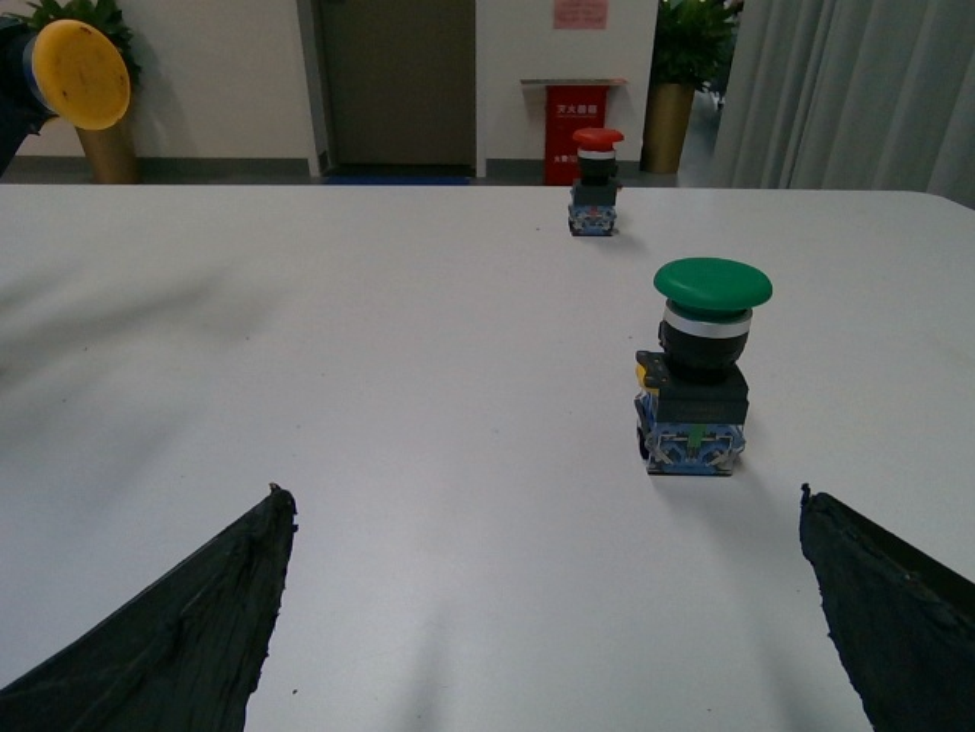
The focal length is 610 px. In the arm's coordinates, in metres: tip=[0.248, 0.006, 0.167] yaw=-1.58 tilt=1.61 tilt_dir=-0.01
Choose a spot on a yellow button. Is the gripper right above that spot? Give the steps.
Yellow button: at (81, 72)
Going straight down, the gripper lands: below the picture
Gap right in the picture ~ -0.172 m
Gap up in the picture ~ 0.195 m
Picture right, in the arm's axes = (cos(yaw), sin(yaw)) = (cos(-1.58), sin(-1.58)) = (-0.009, -1.000)
Picture up, in the arm's axes = (-sin(yaw), cos(yaw)) = (1.000, -0.009)
Move = gap right * picture right + gap up * picture up = -0.172 * (-0.009, -1.000) + 0.195 * (1.000, -0.009) = (0.197, 0.170) m
Goal = tip + move = (0.248, 0.006) + (0.197, 0.170) = (0.445, 0.176) m
Length of the move = sqrt(0.197**2 + 0.170**2) = 0.260 m
Lined up (within 0.02 m)? 0.260 >= 0.02, so no
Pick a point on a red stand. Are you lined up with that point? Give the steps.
Red stand: at (596, 211)
Going straight down, the gripper lands: below the picture
Gap right in the picture ~ 0.074 m
Gap up in the picture ~ 0.396 m
Picture right, in the arm's axes = (cos(yaw), sin(yaw)) = (cos(-1.58), sin(-1.58)) = (-0.009, -1.000)
Picture up, in the arm's axes = (-sin(yaw), cos(yaw)) = (1.000, -0.009)
Move = gap right * picture right + gap up * picture up = 0.074 * (-0.009, -1.000) + 0.396 * (1.000, -0.009) = (0.395, -0.078) m
Goal = tip + move = (0.248, 0.006) + (0.395, -0.078) = (0.643, -0.072) m
Length of the move = sqrt(0.395**2 + (-0.078)**2) = 0.403 m
Lined up (within 0.02 m)? 0.403 >= 0.02, so no
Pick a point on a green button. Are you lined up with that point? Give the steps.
Green button: at (704, 368)
Going straight down, the gripper lands: below the picture
Gap right in the picture ~ 0.067 m
Gap up in the picture ~ 0.111 m
Picture right, in the arm's axes = (cos(yaw), sin(yaw)) = (cos(-1.58), sin(-1.58)) = (-0.009, -1.000)
Picture up, in the arm's axes = (-sin(yaw), cos(yaw)) = (1.000, -0.009)
Move = gap right * picture right + gap up * picture up = 0.067 * (-0.009, -1.000) + 0.111 * (1.000, -0.009) = (0.110, -0.068) m
Goal = tip + move = (0.248, 0.006) + (0.110, -0.068) = (0.358, -0.062) m
Length of the move = sqrt(0.110**2 + (-0.068)**2) = 0.129 m
Lined up (within 0.02 m)? 0.129 >= 0.02, so no
